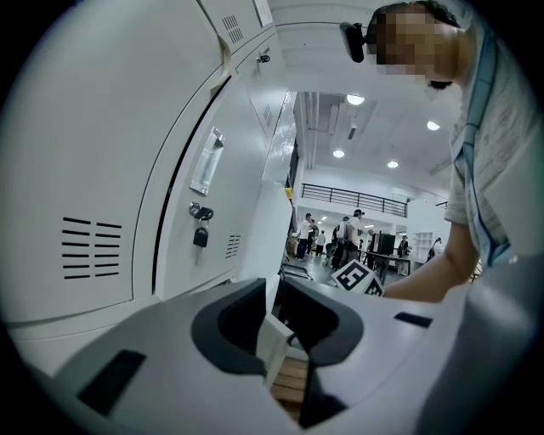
Query: What's the z-distance of the key at (200, 236) from the camera? Tell me briefly.
Result: The depth at the key at (200, 236) is 0.16 meters.
Query: From the camera, how far is the point at (382, 253)? Answer in a sentence.
Result: The distance from the camera to the point at (382, 253) comes out to 2.18 meters.
Query: Tell me if the point at (157, 222) is beyond 0.08 meters from the camera. (yes/no)
Result: Yes
Query: How do the point at (316, 122) and the point at (284, 227) compare, which is closer to the camera? Answer in a sentence.
Result: From the camera's viewpoint, the closer of the point at (316, 122) and the point at (284, 227) is the point at (284, 227).
